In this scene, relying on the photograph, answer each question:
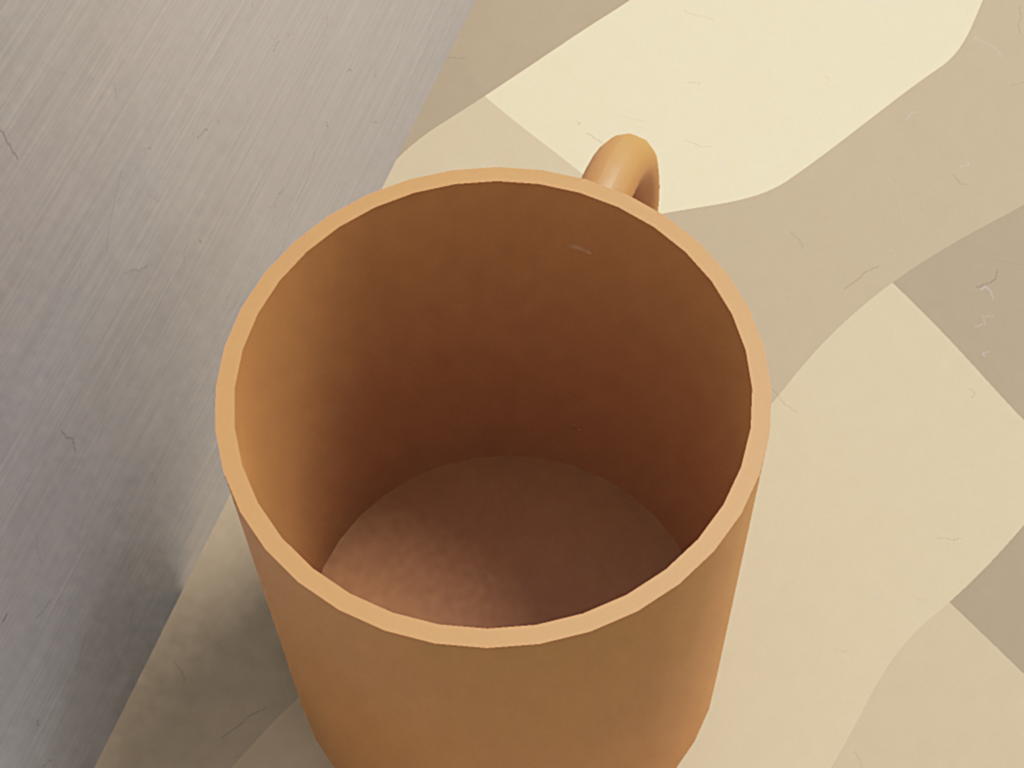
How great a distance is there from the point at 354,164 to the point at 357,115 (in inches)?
0.51

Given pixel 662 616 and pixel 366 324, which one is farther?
pixel 366 324

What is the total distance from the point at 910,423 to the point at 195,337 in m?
0.159

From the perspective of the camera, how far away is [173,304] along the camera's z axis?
32.8cm

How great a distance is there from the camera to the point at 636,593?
10.42 inches

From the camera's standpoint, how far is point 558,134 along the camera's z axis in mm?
439

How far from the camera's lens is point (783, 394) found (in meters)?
0.400

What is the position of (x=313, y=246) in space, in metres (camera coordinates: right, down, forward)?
(-0.033, -0.023, 0.298)

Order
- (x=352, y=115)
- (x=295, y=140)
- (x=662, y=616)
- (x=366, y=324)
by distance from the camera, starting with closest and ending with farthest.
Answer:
(x=662, y=616) → (x=366, y=324) → (x=295, y=140) → (x=352, y=115)

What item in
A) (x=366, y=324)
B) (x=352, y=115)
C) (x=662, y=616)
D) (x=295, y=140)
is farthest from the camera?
(x=352, y=115)

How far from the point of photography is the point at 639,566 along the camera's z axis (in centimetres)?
37.4

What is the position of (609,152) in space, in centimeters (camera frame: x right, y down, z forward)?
(1.8, -4.2, 32.5)

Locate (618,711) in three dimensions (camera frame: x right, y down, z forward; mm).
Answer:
(18, 55, 297)

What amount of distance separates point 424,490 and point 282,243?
6.1 centimetres

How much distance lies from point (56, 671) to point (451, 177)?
0.380 feet

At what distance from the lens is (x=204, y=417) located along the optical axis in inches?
14.19

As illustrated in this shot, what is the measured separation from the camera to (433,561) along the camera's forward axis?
37.6cm

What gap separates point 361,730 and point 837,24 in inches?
9.32

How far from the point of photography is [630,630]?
268 millimetres

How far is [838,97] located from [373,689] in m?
0.222

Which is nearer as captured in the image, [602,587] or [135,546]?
[135,546]

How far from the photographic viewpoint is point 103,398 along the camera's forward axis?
31.0cm

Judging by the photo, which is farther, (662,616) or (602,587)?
(602,587)
